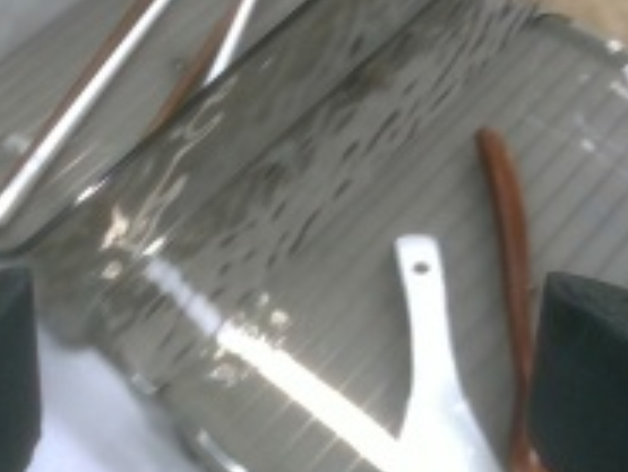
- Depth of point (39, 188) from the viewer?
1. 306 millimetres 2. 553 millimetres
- 1.
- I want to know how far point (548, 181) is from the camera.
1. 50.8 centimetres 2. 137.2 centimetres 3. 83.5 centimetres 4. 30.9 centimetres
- 4.
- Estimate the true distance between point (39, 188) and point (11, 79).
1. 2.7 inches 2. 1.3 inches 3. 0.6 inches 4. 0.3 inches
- 1.
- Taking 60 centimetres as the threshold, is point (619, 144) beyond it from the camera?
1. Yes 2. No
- 2.
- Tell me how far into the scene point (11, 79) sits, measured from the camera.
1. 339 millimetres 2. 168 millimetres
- 1.
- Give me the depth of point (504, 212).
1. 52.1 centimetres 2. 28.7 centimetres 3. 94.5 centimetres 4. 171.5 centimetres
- 2.
